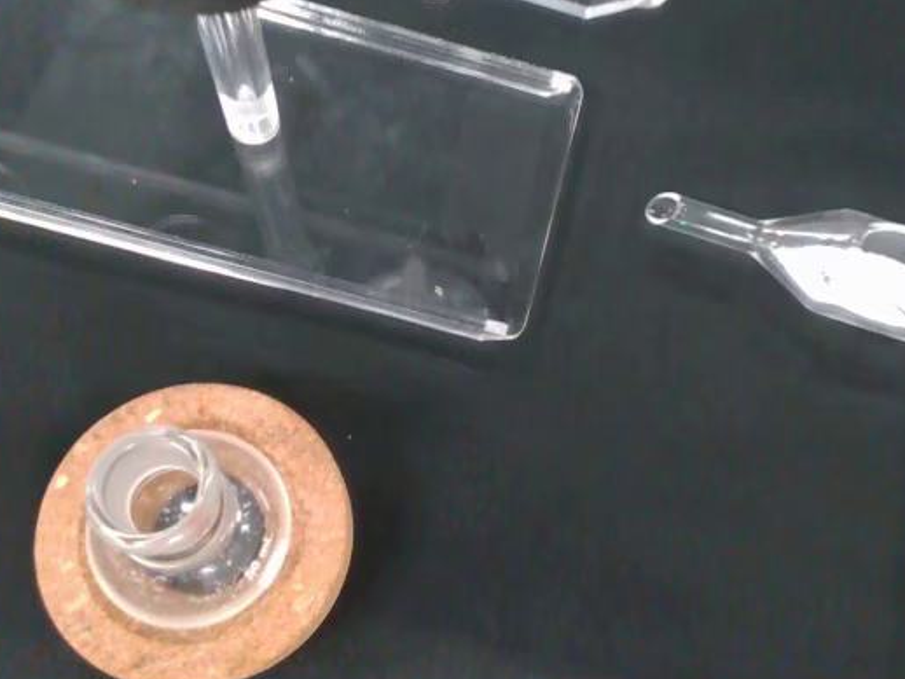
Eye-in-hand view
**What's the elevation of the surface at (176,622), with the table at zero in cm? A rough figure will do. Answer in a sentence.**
The surface at (176,622) is 3 centimetres above the table.

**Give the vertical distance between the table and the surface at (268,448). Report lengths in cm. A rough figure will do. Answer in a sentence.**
Measured up from the table, the surface at (268,448) is at 3 centimetres.

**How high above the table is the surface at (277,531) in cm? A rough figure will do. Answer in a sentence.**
Relative to the table, the height of the surface at (277,531) is 3 centimetres.

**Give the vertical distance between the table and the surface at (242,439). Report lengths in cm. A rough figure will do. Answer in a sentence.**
Relative to the table, the height of the surface at (242,439) is 3 centimetres.

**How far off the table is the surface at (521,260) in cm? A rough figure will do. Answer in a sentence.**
Measured up from the table, the surface at (521,260) is at 0 centimetres.

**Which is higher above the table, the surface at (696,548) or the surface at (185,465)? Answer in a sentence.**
Of the surface at (696,548) and the surface at (185,465), the surface at (185,465) is higher.

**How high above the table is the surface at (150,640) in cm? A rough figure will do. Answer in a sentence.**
Measured up from the table, the surface at (150,640) is at 3 centimetres.

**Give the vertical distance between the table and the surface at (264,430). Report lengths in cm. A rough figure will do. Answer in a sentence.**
The surface at (264,430) is 3 centimetres above the table.

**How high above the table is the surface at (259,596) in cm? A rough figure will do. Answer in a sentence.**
Relative to the table, the height of the surface at (259,596) is 3 centimetres.

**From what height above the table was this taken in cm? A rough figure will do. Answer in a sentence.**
The camera is 32 centimetres above the table.

